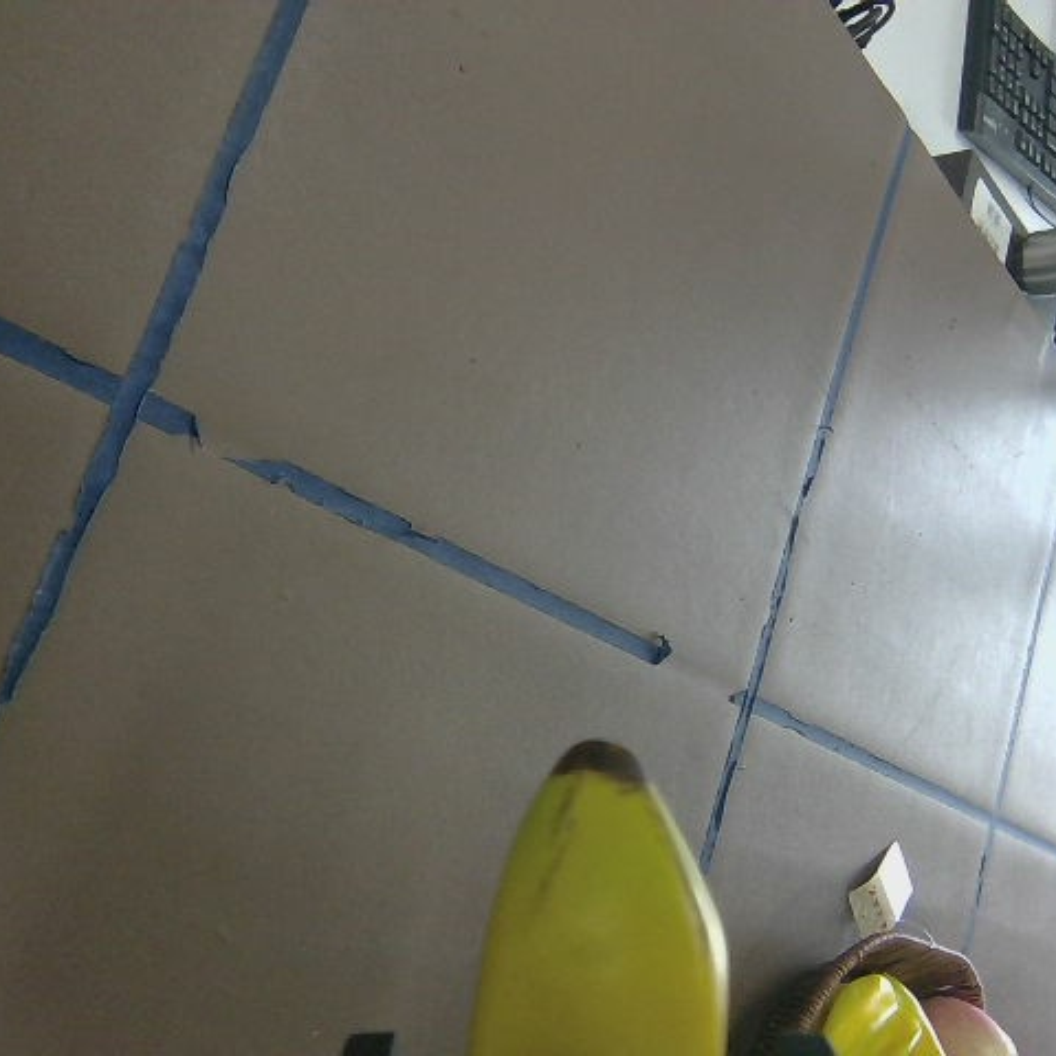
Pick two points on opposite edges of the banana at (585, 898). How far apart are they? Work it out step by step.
Physical size ≈ 4.1 cm
Opposite edges: (498, 898), (709, 898)
Size in pixels = 709 - 498 = 211 px
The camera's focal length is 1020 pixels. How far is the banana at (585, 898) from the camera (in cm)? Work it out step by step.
Distance = focal length · physical size / size in pixels = 1020 · 4.1 / 211 = 19.8 cm
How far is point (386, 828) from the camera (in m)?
0.421
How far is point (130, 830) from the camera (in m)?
0.347
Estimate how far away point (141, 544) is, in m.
0.342
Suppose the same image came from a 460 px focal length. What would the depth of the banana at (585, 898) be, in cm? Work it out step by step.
Distance = focal length · physical size / size in pixels = 460 · 4.1 / 211 = 8.9 cm
